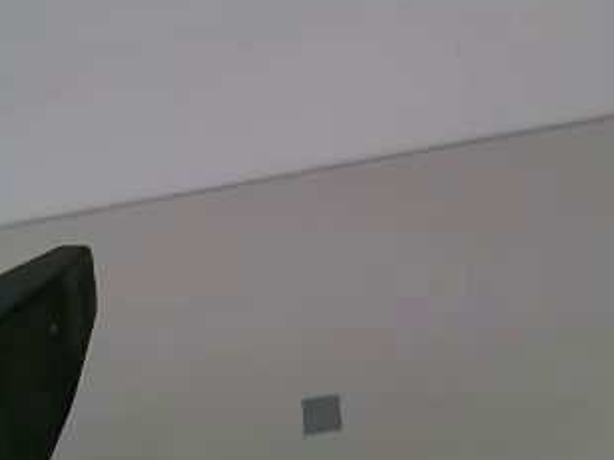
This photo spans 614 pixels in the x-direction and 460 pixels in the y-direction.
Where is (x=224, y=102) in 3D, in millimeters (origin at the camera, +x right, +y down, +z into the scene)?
(-66, -104, 627)

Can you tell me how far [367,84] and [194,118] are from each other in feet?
0.47

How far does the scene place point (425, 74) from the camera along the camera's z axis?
621mm

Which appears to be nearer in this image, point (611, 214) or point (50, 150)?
point (611, 214)

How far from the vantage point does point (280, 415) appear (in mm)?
518

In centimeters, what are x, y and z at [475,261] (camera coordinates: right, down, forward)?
(12.5, 2.2, 57.8)

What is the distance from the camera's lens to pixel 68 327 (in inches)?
3.91

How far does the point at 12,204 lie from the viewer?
68.6cm

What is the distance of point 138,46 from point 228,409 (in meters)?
0.27

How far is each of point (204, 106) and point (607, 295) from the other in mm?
335

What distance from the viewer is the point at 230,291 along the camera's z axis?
1.972ft

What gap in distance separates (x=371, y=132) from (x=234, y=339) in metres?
0.21

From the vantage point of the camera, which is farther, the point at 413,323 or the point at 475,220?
the point at 475,220

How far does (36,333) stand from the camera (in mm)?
90

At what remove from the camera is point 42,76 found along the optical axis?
1.956 feet

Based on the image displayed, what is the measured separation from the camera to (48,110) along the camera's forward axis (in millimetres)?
619

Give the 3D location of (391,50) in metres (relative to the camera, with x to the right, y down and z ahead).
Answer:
(0.068, -0.142, 0.602)

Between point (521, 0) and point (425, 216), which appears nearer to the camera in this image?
point (521, 0)

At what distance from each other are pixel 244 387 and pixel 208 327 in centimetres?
6.3

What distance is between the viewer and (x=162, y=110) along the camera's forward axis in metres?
0.63

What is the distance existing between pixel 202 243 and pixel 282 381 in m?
0.16

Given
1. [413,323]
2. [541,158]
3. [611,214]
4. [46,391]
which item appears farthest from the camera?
[541,158]

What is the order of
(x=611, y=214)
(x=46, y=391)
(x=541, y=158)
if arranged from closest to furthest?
(x=46, y=391)
(x=611, y=214)
(x=541, y=158)
